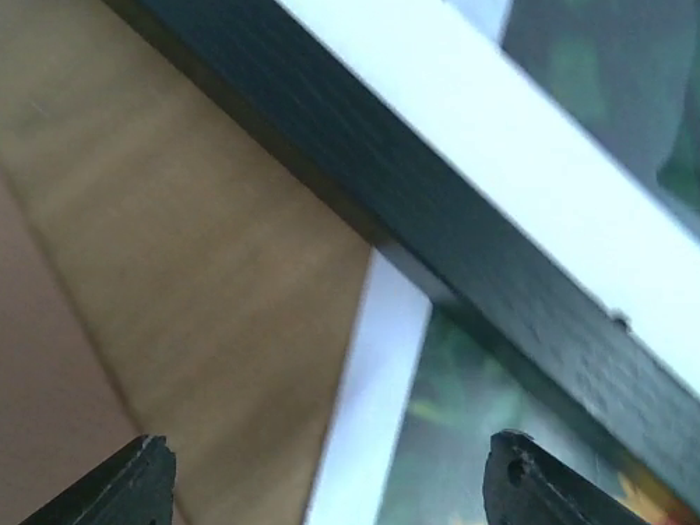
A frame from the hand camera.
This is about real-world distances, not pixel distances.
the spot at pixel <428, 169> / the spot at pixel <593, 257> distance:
5.0 centimetres
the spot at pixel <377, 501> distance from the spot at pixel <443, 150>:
8.5 centimetres
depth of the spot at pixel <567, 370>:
12.2 centimetres
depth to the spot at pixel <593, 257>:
13.8 centimetres
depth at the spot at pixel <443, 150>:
13.2 centimetres
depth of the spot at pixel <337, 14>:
12.9 centimetres
